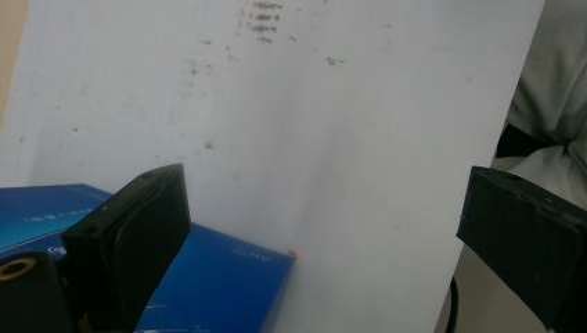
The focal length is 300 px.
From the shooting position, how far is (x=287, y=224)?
0.29m

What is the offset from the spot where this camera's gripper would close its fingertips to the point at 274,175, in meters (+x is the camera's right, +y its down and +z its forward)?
(-0.028, 0.001, 0.178)

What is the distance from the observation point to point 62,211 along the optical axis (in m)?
0.23

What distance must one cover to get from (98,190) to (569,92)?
565mm

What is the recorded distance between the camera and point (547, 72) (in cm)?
37.5

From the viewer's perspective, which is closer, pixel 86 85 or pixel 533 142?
pixel 86 85

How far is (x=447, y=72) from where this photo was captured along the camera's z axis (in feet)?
0.88

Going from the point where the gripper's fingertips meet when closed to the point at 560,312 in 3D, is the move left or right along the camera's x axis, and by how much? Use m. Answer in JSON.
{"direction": "right", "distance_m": 0.045}

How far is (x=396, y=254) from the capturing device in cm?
27.7

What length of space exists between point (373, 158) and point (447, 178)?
0.07 m

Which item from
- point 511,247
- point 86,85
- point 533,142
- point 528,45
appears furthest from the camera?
point 533,142

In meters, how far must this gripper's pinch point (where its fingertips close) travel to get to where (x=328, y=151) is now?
0.17

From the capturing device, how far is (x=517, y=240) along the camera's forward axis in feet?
0.23

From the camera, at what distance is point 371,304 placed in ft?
0.92

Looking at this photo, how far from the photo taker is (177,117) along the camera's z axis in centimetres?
30.4

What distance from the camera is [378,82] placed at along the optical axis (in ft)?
0.91

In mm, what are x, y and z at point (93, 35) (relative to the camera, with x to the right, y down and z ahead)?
(-212, -139, 316)

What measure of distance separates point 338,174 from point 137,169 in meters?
0.21

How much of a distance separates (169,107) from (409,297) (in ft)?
0.97

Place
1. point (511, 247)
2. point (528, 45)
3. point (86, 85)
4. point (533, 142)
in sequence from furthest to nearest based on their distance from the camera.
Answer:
point (533, 142)
point (86, 85)
point (528, 45)
point (511, 247)

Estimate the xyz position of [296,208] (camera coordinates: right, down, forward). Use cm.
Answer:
(0.3, 4.0, 28.9)

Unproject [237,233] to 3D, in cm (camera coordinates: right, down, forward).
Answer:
(-5.6, 6.6, 29.8)

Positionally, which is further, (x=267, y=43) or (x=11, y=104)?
(x=11, y=104)

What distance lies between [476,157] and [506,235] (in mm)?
222

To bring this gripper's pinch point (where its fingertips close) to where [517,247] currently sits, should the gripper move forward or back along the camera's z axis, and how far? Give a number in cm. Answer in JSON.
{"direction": "back", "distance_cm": 4.2}

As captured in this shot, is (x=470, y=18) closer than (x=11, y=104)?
Yes

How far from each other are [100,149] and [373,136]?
0.925 feet
